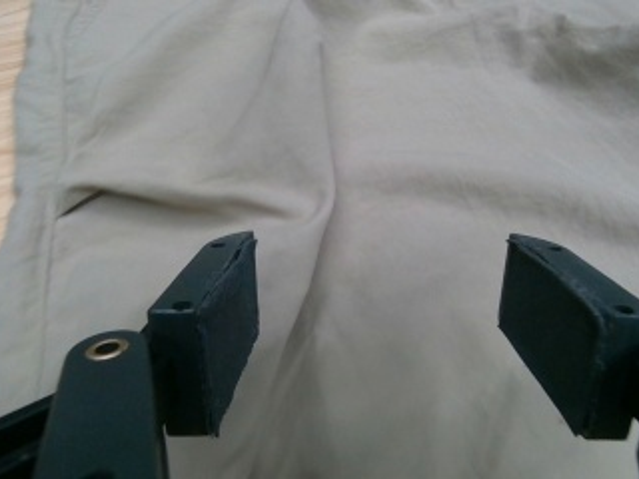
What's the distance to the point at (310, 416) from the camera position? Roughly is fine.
roughly 125 mm

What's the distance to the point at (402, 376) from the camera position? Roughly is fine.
roughly 130 mm

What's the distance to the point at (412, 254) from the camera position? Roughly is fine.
roughly 151 mm

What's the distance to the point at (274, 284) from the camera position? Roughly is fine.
roughly 144 mm

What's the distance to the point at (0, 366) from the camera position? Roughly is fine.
roughly 133 mm

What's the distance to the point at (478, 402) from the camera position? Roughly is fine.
roughly 124 mm

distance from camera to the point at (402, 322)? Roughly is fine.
roughly 138 mm

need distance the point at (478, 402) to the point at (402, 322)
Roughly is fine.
roughly 32 mm

